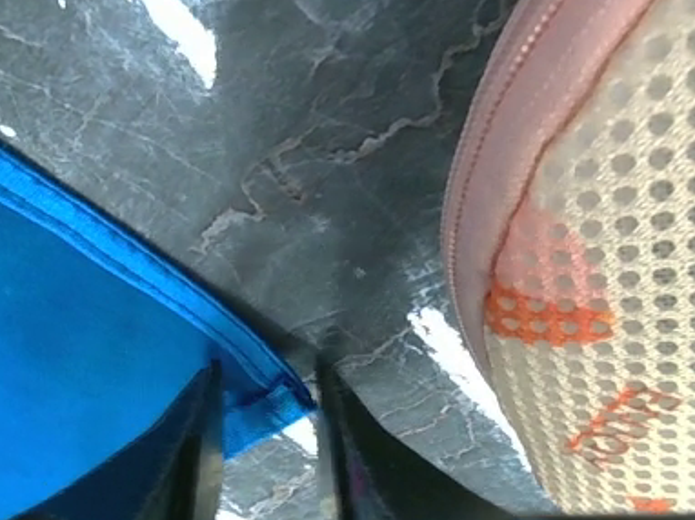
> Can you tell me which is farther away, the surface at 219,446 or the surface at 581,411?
the surface at 219,446
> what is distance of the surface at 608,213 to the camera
about 3.0 inches
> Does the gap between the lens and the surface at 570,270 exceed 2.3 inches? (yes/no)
yes
